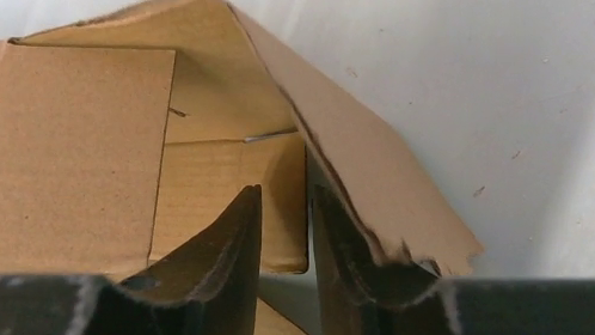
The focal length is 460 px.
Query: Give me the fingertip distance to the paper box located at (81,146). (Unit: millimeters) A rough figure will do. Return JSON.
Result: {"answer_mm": 66}
